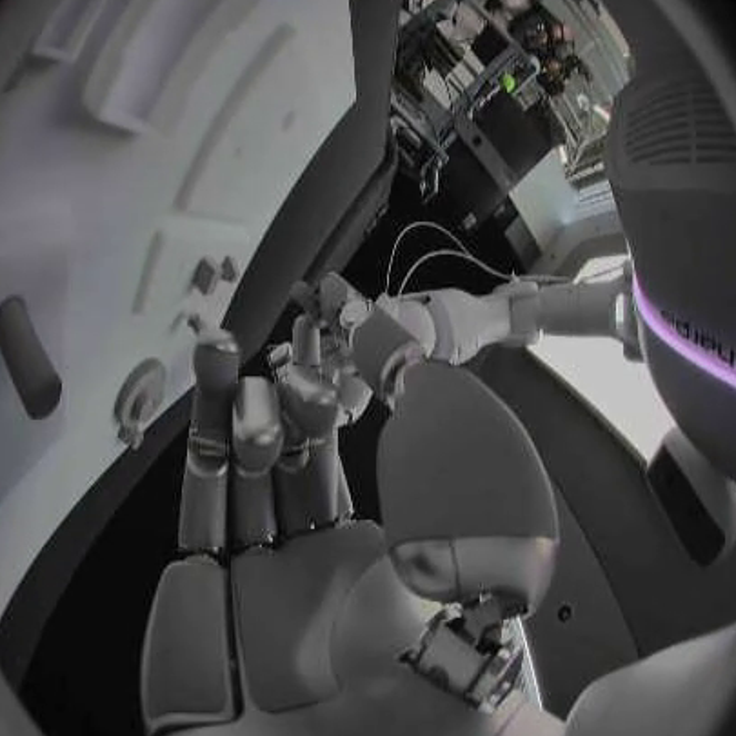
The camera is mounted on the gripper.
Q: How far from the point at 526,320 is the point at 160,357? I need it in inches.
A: 23.8
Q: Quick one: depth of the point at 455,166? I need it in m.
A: 0.964
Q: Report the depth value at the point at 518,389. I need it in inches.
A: 86.4
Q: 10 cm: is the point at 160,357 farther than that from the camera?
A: Yes.
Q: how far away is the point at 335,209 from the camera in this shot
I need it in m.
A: 0.509
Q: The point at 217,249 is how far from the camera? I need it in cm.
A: 18.1
